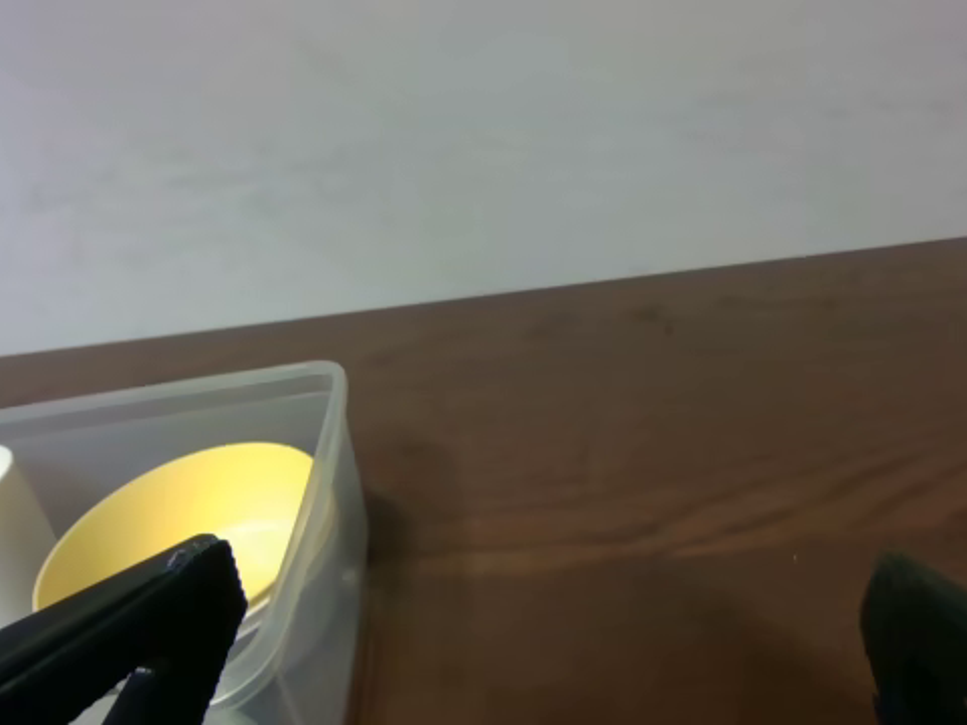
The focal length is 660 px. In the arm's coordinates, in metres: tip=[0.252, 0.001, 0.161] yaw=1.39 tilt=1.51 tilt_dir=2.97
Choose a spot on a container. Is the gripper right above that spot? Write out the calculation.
Container: pixel (89, 442)
Spot straight below the gripper: below the picture
Gap right in the picture ≈ -0.243 m
Gap up in the picture ≈ 0.196 m
Picture right, in the arm's axes = (cos(yaw), sin(yaw)) = (cos(1.39), sin(1.39)) = (0.180, 0.984)
Picture up, in the arm's axes = (-sin(yaw), cos(yaw)) = (-0.984, 0.180)
Move = gap right × picture right + gap up × picture up = -0.243 × (0.180, 0.984) + 0.196 × (-0.984, 0.180) = (-0.237, -0.204) m
Target = tip + move = (0.252, 0.001) + (-0.237, -0.204) = (0.015, -0.203) m
Length of the move = √((-0.237)² + (-0.204)²) = 0.313 m
Lined up (within 0.02 m)? 0.313 ≥ 0.02, so no
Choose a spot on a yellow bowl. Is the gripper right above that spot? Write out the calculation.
Yellow bowl: pixel (228, 492)
Spot straight below the gripper: below the picture
Gap right in the picture ≈ -0.177 m
Gap up in the picture ≈ 0.185 m
Picture right, in the arm's axes = (cos(yaw), sin(yaw)) = (cos(1.39), sin(1.39)) = (0.180, 0.984)
Picture up, in the arm's axes = (-sin(yaw), cos(yaw)) = (-0.984, 0.180)
Move = gap right × picture right + gap up × picture up = -0.177 × (0.180, 0.984) + 0.185 × (-0.984, 0.180) = (-0.214, -0.141) m
Target = tip + move = (0.252, 0.001) + (-0.214, -0.141) = (0.038, -0.140) m
Length of the move = √((-0.214)² + (-0.141)²) = 0.256 m
Lined up (within 0.02 m)? 0.256 ≥ 0.02, so no
